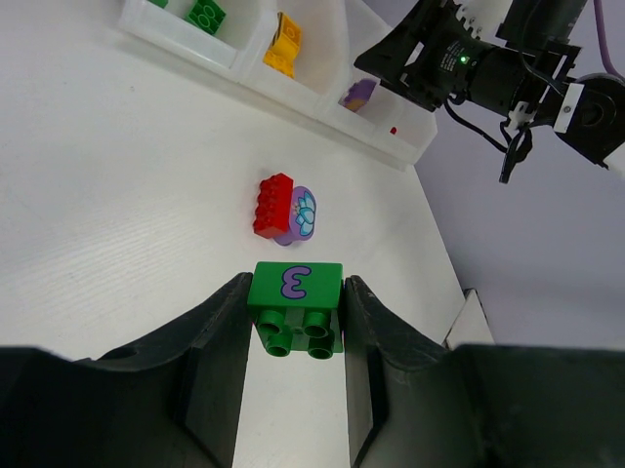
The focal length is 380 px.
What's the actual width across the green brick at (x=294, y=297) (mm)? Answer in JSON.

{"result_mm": 30}

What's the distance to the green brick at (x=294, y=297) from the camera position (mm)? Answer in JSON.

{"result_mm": 125}

